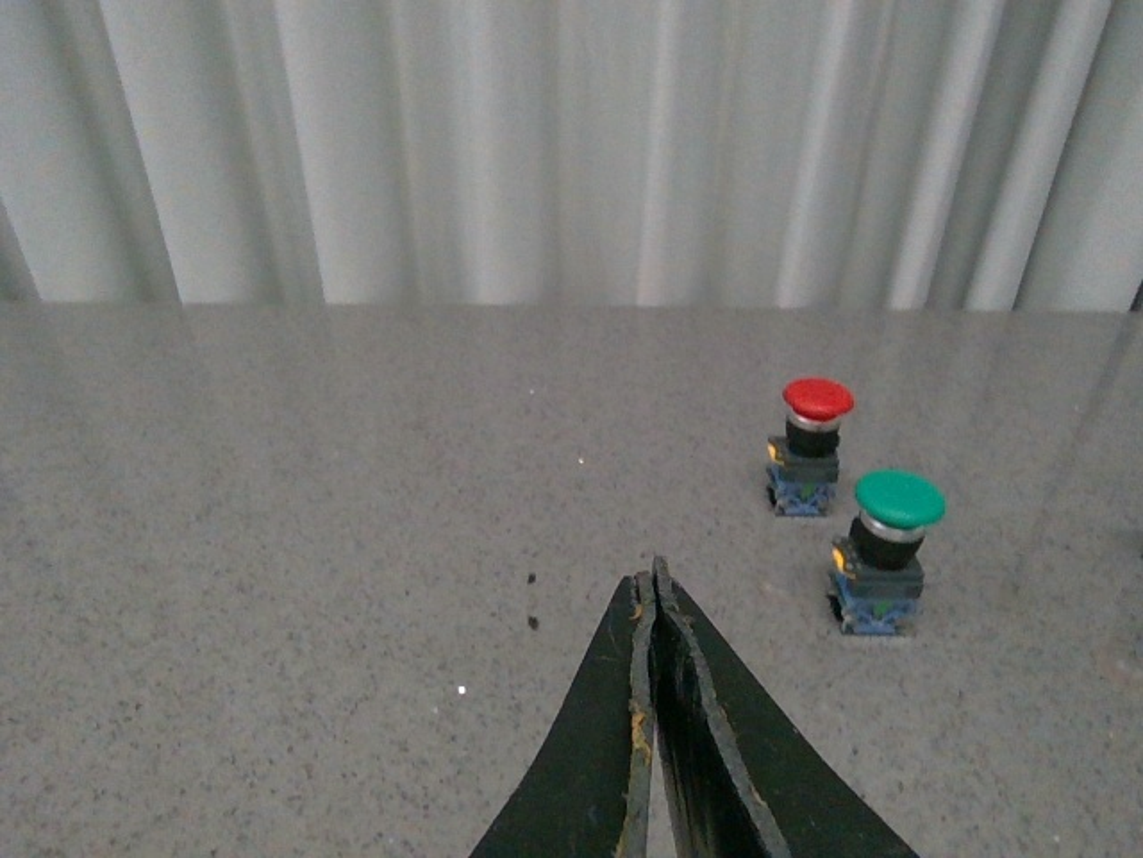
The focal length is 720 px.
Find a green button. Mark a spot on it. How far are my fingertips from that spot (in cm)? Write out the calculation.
Where the fingertips would meet: at (633, 589), depth ≈ 10.2 cm
Green button: at (899, 499), depth ≈ 30.7 cm
Forward = object depth − fingertip depth = 30.7 − 10.2 = 20.5 cm
Right of the fingertips ≈ 13.3 cm
Down from the fingertips ≈ 0.5 cm
Distance = √(forward² + right² + down²) = √(20.5² + 13.3² + 0.5²) = 24.4 cm
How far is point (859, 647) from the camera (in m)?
0.33
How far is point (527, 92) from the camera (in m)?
0.64
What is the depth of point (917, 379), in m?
0.58
